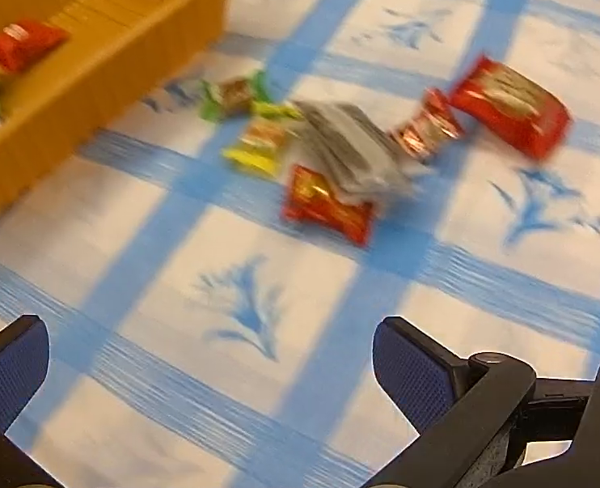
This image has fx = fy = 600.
the depth at point (462, 461)?
A: 3.0 cm
B: 7.0 cm
C: 4.6 cm
Answer: B
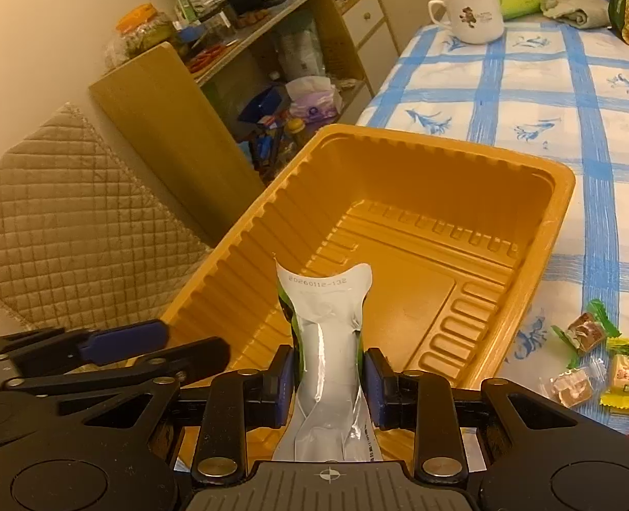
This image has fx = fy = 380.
the depth at point (151, 361)?
A: 14.8 cm
B: 8.5 cm
C: 4.8 cm
Answer: A
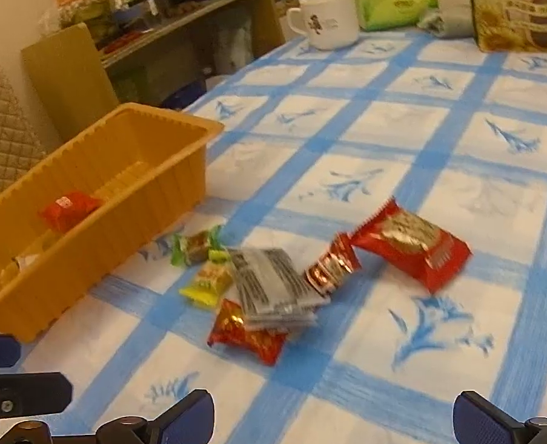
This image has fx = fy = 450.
the depth at point (6, 331)?
A: 17.5 cm
B: 9.8 cm
C: 55.6 cm
D: 31.2 cm
Answer: D
